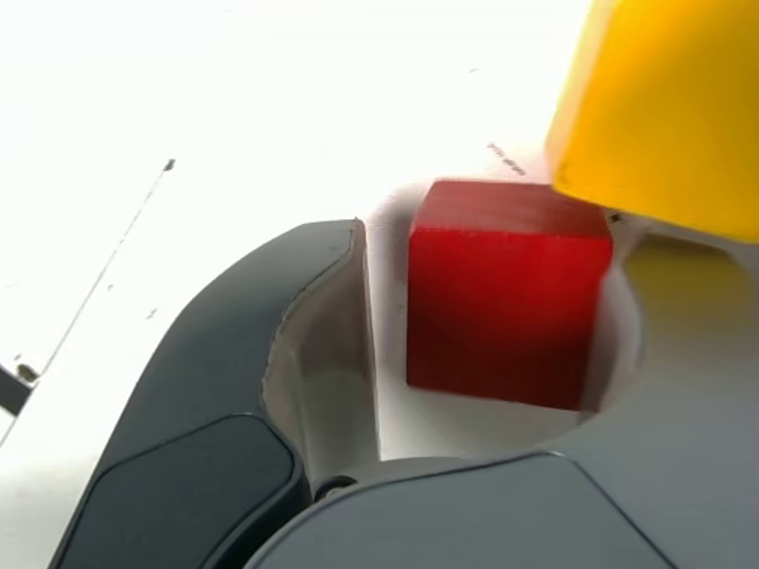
Q: If the wrist camera rolled 180 degrees about its lens axis, on which side of the small matte red cube at (508, 258) would the yellow block at (703, 99) appear, left or right?
A: Left
Q: If arms enter from the left and right edges of the photo and the nearer arm always does the grasp, should the left arm take the yellow block at (703, 99)?
A: No
